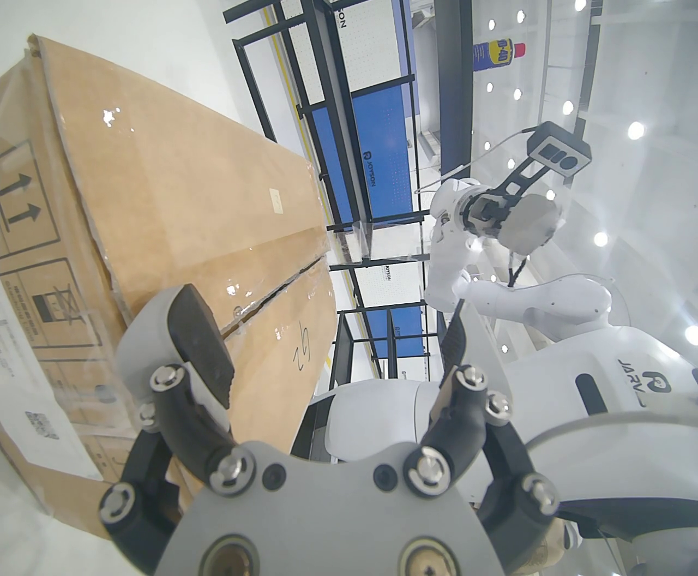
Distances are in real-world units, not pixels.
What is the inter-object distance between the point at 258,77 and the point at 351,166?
1.735 meters

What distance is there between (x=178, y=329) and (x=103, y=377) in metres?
0.040

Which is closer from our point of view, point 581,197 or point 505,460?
point 505,460

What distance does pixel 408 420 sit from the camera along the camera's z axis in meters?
0.478

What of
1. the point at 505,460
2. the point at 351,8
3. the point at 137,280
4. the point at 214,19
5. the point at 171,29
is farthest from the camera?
the point at 351,8

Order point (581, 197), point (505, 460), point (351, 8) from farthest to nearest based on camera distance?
point (581, 197)
point (351, 8)
point (505, 460)

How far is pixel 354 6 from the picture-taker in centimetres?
206.6

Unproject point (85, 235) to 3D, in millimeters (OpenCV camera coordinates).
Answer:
(-82, -19, 81)

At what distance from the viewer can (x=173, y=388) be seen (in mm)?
74

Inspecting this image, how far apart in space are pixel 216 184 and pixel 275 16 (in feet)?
10.699

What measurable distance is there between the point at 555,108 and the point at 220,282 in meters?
5.838

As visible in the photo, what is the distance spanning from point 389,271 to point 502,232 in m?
3.501

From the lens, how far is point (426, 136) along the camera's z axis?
121.60 inches

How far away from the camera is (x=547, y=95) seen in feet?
12.582

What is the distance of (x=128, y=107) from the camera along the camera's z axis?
9.4 centimetres

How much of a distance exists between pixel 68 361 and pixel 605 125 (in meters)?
5.408

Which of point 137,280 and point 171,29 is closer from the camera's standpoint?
point 137,280

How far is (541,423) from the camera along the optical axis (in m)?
0.359

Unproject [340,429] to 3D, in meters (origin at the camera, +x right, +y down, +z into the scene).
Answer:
(0.015, 0.288, 0.542)

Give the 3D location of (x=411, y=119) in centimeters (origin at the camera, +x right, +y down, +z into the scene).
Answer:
(79.9, -175.3, 258.4)

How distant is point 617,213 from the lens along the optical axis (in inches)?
131.03

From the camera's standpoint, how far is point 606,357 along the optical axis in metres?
0.348

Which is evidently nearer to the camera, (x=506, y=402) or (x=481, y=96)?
(x=506, y=402)
